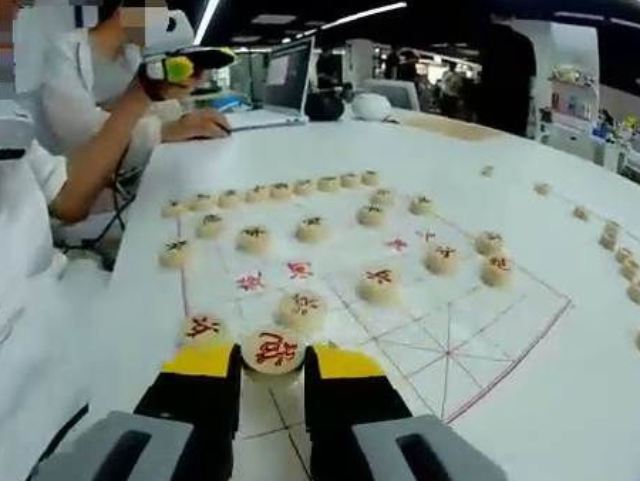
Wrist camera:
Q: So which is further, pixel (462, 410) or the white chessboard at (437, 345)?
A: the white chessboard at (437, 345)
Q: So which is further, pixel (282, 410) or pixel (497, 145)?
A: pixel (497, 145)
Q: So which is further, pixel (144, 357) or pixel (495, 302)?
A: pixel (495, 302)
